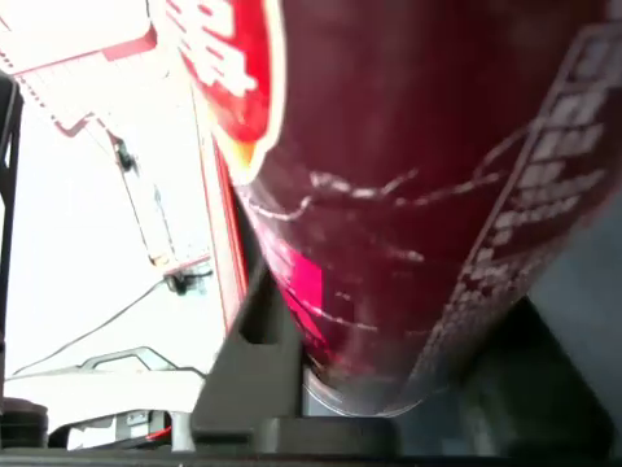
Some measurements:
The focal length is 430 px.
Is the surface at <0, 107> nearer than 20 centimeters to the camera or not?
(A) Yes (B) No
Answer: (B) No
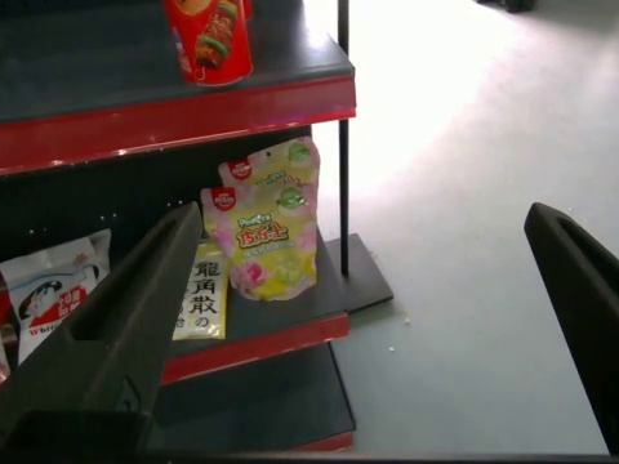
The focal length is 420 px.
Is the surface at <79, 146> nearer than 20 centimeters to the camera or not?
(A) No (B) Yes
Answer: (A) No
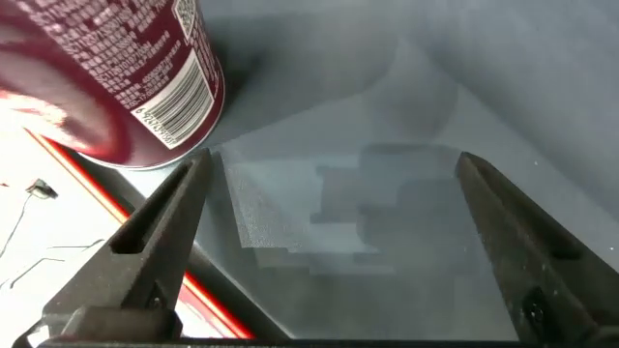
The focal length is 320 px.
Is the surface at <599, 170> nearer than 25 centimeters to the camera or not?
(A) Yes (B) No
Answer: (A) Yes
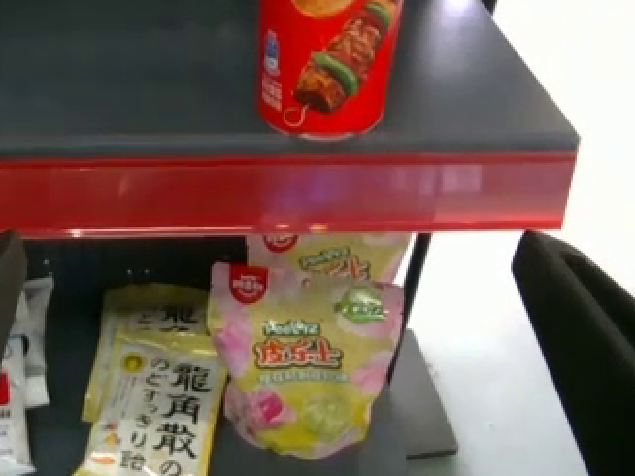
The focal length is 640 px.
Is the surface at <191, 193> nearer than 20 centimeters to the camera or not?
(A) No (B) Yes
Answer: (A) No
